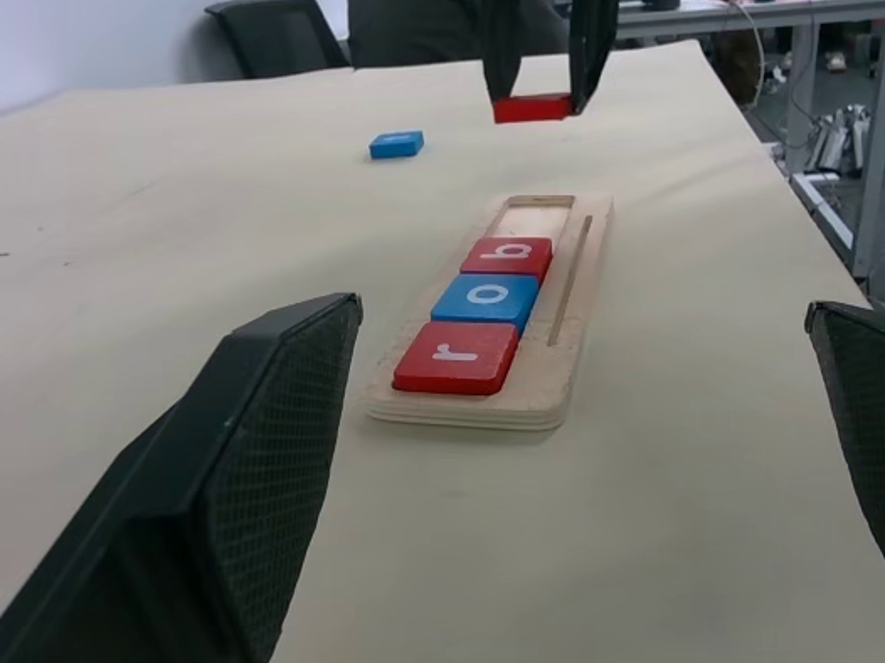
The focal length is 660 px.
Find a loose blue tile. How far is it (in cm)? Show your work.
Location: (397, 145)
Edges: (368, 147), (422, 143)
Size in the image = √((422 - 368)² + (147 - 143)²) = 54 px
True size ≈ 3.5 cm
Depth = focal length × true size / size in the image = 660 × 3.5 / 54 = 42.8 cm
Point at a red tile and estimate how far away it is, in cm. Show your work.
Location: (530, 106)
Edges: (493, 110), (570, 106)
Size in the image = √((570 - 493)² + (110 - 106)²) = 77 px
True size ≈ 3.9 cm
Depth = focal length × true size / size in the image = 660 × 3.9 / 77 = 33.4 cm
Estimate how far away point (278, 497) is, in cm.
7.1
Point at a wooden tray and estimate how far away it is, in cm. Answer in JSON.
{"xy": [572, 327], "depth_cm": 20.9}
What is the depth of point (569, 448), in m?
0.17
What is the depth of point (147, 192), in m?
0.41
